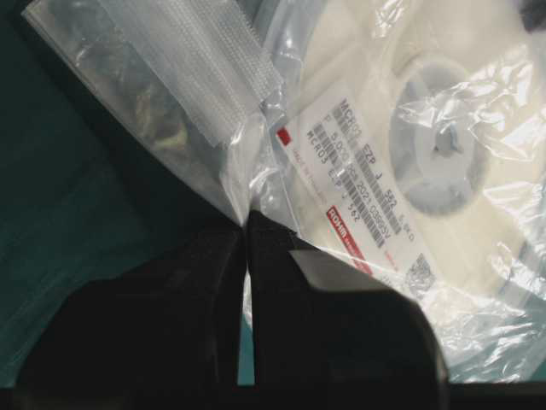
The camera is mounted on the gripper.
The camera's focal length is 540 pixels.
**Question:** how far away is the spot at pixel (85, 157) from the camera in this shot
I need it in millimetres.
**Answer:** Around 140 mm.

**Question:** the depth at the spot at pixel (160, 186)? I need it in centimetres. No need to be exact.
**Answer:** Around 16 cm.

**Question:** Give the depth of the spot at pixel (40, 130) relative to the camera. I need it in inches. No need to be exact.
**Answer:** Around 5 in.

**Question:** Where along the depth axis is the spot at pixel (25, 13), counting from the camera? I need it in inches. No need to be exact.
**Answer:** Around 5 in.

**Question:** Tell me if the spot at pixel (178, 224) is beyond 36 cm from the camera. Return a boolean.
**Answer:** False

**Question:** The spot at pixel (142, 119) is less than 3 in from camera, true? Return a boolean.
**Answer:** False

